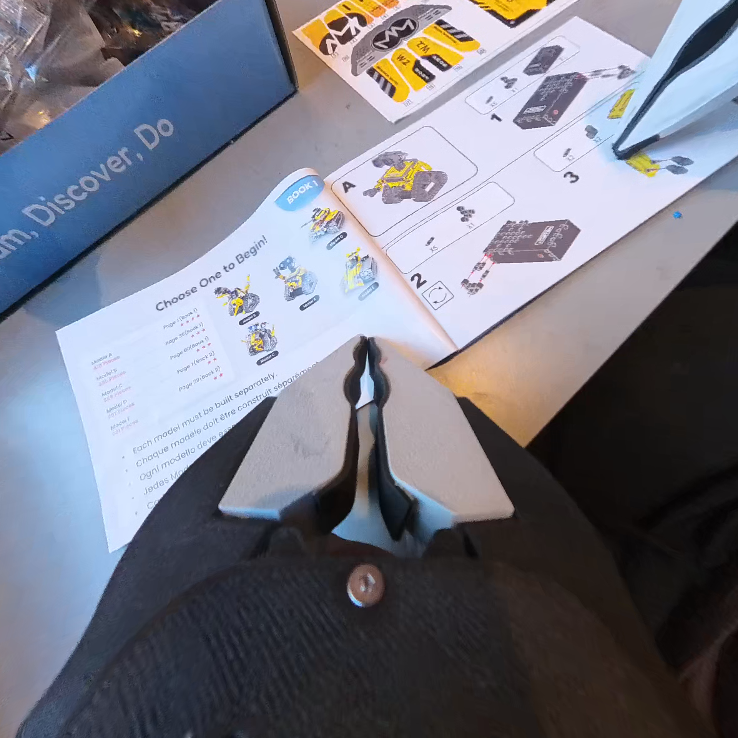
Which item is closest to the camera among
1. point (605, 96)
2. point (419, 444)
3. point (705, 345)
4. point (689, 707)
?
point (689, 707)

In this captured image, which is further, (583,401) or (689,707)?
(583,401)

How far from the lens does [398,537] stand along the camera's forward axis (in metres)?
0.125

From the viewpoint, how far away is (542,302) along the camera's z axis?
14.7 cm

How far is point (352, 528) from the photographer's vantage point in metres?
0.133

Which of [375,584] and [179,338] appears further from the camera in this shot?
[179,338]

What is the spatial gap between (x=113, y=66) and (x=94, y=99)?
4.5 cm

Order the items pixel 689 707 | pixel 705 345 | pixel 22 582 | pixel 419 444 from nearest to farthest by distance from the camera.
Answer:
1. pixel 689 707
2. pixel 419 444
3. pixel 22 582
4. pixel 705 345

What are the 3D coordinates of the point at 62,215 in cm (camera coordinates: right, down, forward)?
(-17.4, -8.7, 17.6)

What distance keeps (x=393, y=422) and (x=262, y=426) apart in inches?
1.42

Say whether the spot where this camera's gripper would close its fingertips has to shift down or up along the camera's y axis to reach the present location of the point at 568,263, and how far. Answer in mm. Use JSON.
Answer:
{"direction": "up", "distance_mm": 36}

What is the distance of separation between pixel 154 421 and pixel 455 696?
0.567 ft

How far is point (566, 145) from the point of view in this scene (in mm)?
165

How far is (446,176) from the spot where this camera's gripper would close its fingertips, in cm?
10.4

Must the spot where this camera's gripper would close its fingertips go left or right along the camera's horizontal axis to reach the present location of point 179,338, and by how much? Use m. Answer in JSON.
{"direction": "left", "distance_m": 0.105}

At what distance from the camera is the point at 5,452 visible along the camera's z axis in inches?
6.62

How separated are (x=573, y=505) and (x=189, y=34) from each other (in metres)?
0.257

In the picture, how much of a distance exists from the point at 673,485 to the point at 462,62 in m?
0.301

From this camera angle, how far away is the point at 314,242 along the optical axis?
0.175 m

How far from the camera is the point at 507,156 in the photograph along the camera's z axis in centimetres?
16.9

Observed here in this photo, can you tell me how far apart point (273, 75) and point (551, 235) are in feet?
0.643

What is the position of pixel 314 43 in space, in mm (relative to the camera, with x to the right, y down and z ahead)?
(-39, -233, 222)

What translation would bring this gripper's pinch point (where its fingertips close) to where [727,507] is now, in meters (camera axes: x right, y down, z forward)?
(0.216, 0.098, 0.034)

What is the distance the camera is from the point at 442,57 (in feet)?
0.655

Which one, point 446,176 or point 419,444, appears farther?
point 446,176

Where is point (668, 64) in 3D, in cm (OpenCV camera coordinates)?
(12.9, -13.1, 13.3)

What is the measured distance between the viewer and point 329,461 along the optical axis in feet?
0.247
